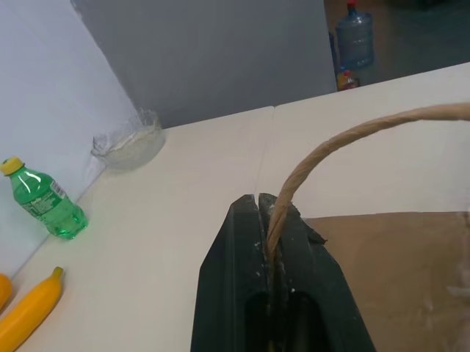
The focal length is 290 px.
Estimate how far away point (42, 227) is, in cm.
53.6
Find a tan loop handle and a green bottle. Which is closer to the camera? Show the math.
Tan loop handle: at (304, 166), depth ≈ 6.9 cm
Green bottle: at (38, 193), depth ≈ 44.7 cm
Depths: 6.9 < 44.7
Closer: tan loop handle
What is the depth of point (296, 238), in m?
0.067
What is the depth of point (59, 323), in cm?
36.6
